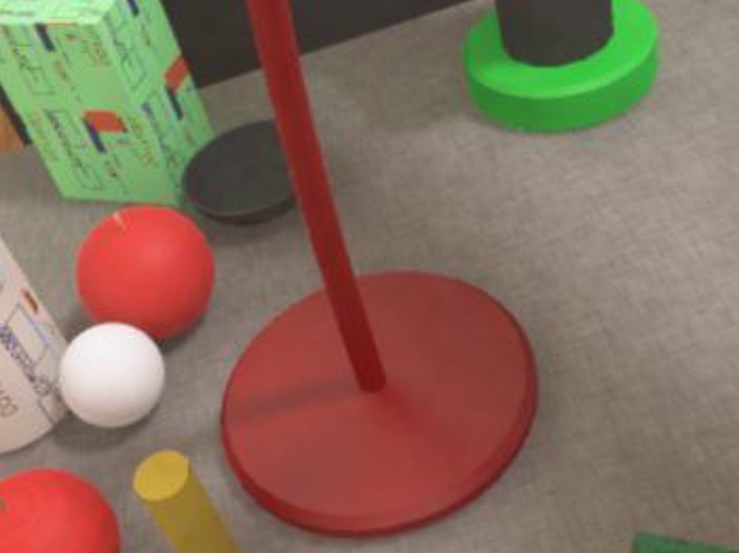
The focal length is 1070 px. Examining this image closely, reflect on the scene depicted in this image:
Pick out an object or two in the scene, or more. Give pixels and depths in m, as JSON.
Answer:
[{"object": "box", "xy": [96, 81], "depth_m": 0.663}, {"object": "bowl", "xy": [241, 176], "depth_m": 0.729}]

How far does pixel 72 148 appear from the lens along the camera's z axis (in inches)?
28.38

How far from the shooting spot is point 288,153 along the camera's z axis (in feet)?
1.445

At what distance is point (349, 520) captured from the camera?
19.87 inches

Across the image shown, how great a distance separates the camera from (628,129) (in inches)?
26.81

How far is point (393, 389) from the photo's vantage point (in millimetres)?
552

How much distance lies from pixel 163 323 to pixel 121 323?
2.4cm

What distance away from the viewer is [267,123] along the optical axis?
0.724 metres

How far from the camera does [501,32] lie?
700 millimetres

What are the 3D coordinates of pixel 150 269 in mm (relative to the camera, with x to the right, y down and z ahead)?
(-121, -4, 591)

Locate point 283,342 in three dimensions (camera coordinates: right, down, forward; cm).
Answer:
(-4.8, 3.7, 59.2)

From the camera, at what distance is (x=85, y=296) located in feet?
1.981
